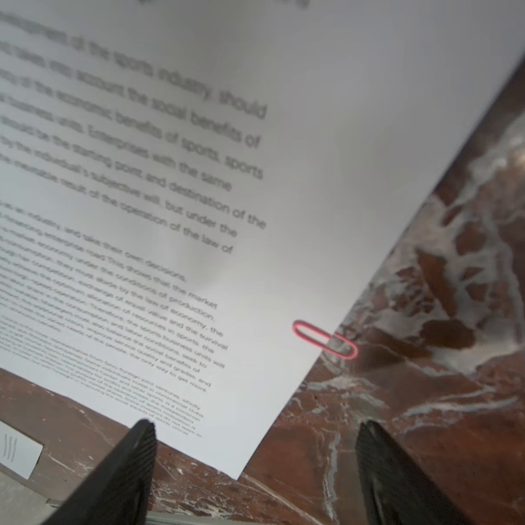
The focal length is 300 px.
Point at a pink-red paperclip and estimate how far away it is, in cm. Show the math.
Pixel: (309, 327)
Opposite edges: (292, 324), (357, 354)
Size in the image = sqrt((357 - 292)^2 + (354 - 324)^2) = 72 px
True size: about 2.4 cm
Depth = focal length * true size / size in the image = 300 * 2.4 / 72 = 10.0 cm
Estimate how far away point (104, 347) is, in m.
0.152
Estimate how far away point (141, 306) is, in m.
0.122
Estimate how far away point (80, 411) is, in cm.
22.7
